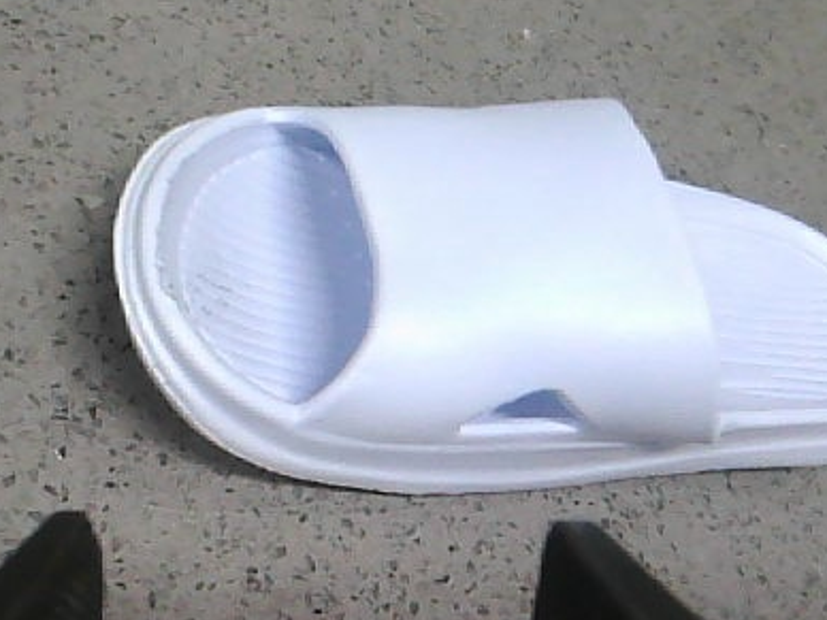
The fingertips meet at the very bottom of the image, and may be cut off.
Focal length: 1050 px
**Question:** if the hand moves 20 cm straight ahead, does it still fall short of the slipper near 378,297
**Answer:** No.

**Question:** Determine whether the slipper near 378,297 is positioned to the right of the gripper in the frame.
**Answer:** Yes.

